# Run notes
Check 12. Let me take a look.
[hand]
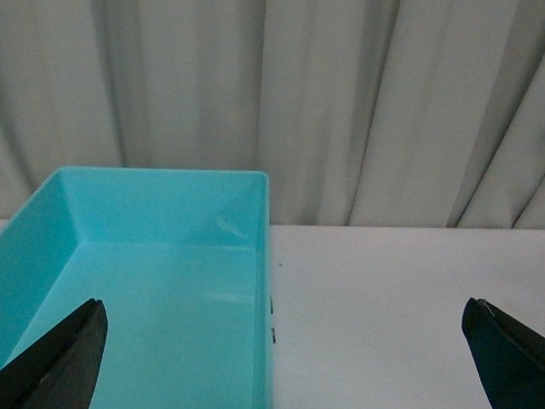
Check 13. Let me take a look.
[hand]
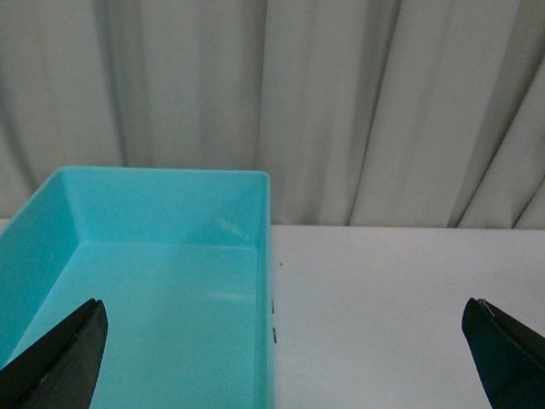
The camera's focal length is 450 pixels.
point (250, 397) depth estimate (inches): 15
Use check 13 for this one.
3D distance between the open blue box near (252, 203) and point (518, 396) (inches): 17
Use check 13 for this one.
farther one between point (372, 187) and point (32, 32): point (372, 187)
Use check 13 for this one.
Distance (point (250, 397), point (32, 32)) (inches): 17
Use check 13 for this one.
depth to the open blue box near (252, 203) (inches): 20
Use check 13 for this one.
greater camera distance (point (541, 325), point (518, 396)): point (541, 325)
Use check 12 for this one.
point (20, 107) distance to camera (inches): 20
